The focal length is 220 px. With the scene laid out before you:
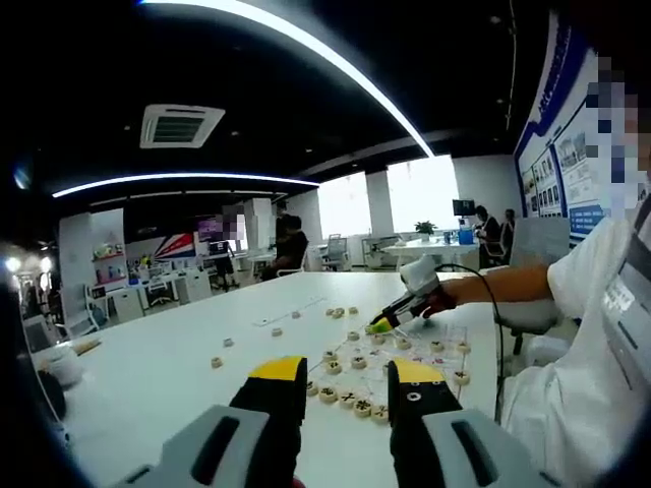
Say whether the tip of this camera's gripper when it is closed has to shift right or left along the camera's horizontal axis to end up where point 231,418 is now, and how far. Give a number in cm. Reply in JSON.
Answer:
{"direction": "left", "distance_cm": 3.4}

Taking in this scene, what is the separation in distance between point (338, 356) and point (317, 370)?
0.184 feet

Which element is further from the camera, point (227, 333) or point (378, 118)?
point (378, 118)

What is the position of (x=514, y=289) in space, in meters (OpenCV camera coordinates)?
(0.387, 0.058, 0.363)

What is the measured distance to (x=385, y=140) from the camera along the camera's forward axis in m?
3.89

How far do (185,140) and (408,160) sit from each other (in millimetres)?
4494

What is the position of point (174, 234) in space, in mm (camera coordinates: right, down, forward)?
(-4319, -750, 4335)

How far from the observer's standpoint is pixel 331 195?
580.4cm

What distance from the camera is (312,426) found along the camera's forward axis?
0.698ft

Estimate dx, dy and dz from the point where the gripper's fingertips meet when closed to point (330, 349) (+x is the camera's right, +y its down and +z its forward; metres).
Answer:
(-0.019, 0.127, 0.295)

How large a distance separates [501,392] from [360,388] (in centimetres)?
28.4

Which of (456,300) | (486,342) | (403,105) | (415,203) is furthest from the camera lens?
(415,203)

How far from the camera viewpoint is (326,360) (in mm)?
372

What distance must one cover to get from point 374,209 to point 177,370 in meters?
5.18

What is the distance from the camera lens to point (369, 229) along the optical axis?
5271mm

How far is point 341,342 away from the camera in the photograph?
0.45m

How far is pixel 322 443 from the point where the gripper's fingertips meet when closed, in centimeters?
16.9

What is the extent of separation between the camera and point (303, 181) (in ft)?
17.94

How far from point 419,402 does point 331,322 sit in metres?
0.51

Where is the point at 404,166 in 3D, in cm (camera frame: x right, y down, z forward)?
(149.9, -228.4, 455.9)

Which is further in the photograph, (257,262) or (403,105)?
(257,262)

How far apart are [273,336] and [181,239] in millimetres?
5710

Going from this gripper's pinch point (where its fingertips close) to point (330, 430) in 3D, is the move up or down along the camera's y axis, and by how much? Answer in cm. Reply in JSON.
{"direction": "down", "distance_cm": 15.4}

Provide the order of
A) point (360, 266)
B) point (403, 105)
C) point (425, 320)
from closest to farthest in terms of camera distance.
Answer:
point (425, 320)
point (403, 105)
point (360, 266)

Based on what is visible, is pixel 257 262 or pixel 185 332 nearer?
pixel 185 332

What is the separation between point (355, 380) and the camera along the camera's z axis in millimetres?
306

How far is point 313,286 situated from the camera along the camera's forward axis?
1007 mm
